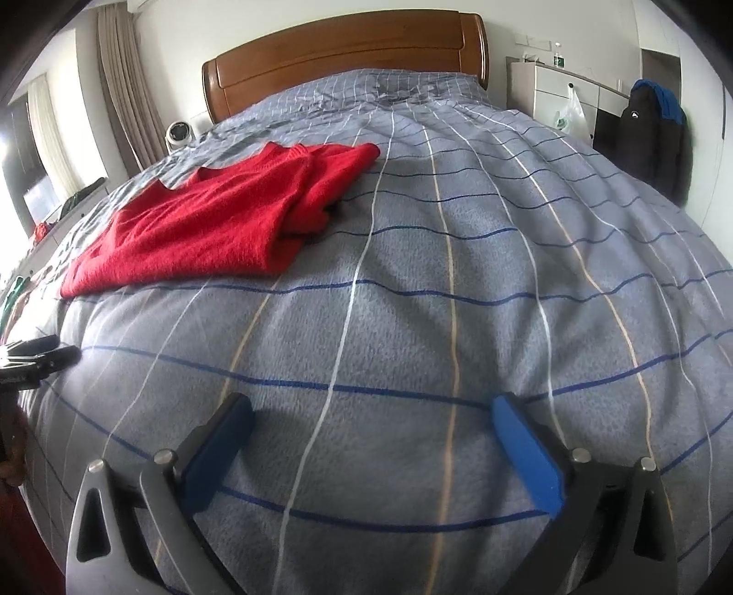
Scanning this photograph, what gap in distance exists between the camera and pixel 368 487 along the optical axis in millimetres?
72

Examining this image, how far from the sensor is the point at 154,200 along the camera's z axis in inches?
11.05

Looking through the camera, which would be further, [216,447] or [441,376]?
[441,376]

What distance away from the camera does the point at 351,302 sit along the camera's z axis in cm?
12.7

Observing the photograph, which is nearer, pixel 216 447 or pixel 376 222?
pixel 216 447

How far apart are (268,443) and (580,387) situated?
0.383 ft

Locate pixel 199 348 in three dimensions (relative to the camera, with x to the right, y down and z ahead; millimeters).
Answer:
(-82, 16, 116)

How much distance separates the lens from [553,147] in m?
0.250

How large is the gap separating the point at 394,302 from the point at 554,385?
0.077 meters

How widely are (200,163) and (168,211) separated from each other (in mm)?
387

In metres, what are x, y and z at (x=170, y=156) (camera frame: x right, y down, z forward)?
(-0.866, -0.689, 0.846)

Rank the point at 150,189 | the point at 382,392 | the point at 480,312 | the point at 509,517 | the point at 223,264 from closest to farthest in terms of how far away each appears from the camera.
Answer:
the point at 509,517, the point at 382,392, the point at 480,312, the point at 223,264, the point at 150,189

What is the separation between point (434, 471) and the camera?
0.239 feet

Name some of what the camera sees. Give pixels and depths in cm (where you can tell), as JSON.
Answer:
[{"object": "wooden-headboard bed", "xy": [347, 60]}, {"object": "small white fan", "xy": [179, 133], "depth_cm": 143.6}, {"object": "dark jacket", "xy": [650, 142]}, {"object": "white cabinet", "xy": [541, 92]}, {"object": "plastic bag", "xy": [571, 112], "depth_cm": 84.6}]

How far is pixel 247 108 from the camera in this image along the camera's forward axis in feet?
3.978

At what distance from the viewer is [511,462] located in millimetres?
74

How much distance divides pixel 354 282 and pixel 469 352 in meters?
0.064

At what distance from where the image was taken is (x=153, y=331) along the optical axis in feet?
0.420
